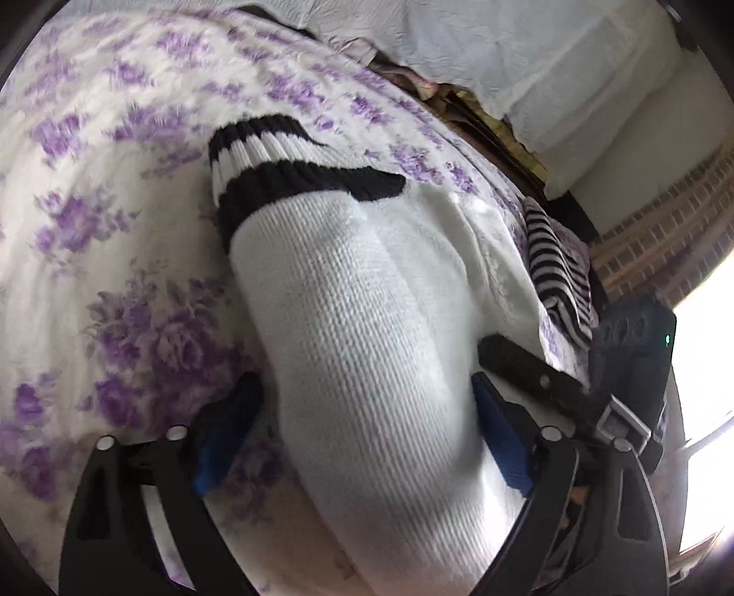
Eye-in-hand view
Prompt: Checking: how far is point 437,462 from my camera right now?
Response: 0.078 meters

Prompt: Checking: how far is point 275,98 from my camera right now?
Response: 0.213 meters

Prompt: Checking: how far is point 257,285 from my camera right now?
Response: 0.097 meters

